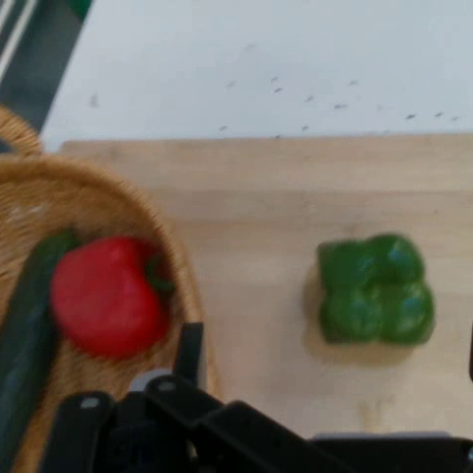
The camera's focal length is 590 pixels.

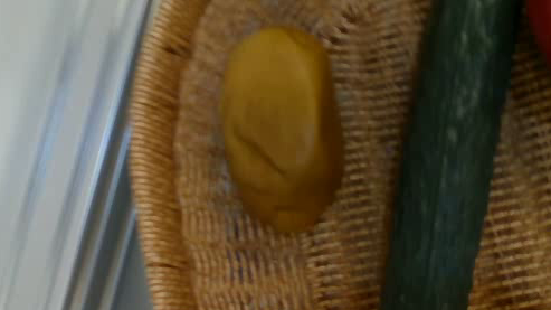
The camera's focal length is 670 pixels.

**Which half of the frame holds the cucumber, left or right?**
Right

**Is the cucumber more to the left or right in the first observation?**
Left

